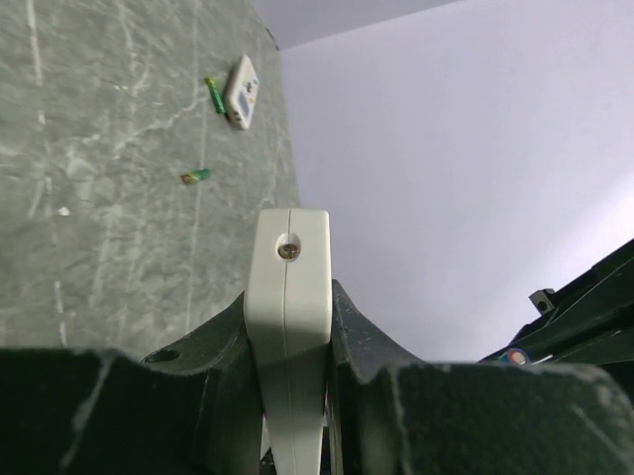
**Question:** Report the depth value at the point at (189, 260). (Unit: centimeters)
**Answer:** I'd estimate 35.9 centimeters.

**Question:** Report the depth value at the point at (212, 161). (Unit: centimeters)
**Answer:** I'd estimate 44.2 centimeters.

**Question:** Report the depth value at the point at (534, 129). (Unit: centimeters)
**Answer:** I'd estimate 75.9 centimeters.

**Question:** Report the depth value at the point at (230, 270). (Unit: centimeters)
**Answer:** I'd estimate 43.7 centimeters.

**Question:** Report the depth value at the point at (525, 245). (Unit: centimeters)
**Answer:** I'd estimate 75.3 centimeters.

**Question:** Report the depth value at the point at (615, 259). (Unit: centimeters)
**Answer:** I'd estimate 21.1 centimeters.

